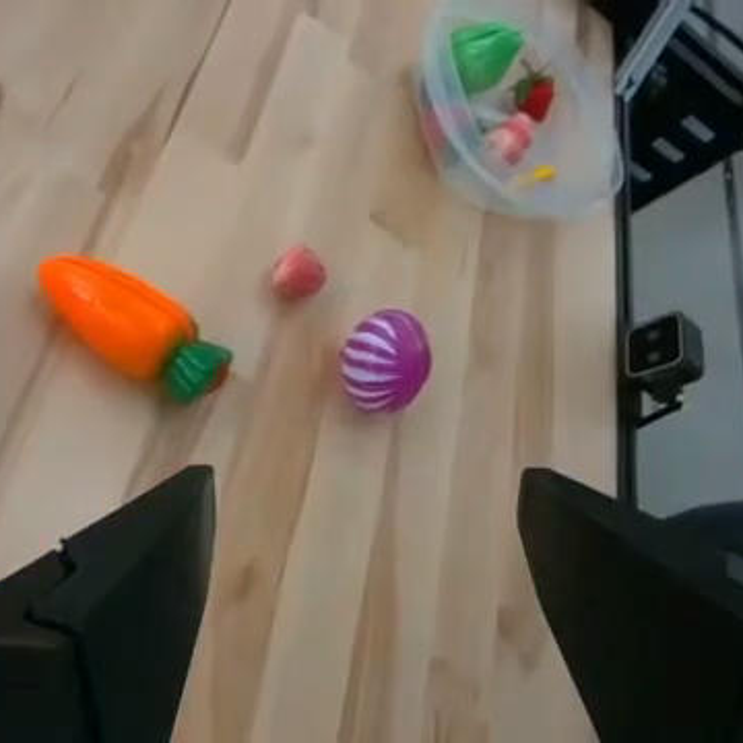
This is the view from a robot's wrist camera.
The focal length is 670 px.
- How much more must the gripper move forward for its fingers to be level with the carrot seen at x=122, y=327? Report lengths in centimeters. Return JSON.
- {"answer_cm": 19.3}
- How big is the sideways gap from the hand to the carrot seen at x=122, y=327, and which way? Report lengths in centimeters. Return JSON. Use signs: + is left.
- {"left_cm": 9.5}
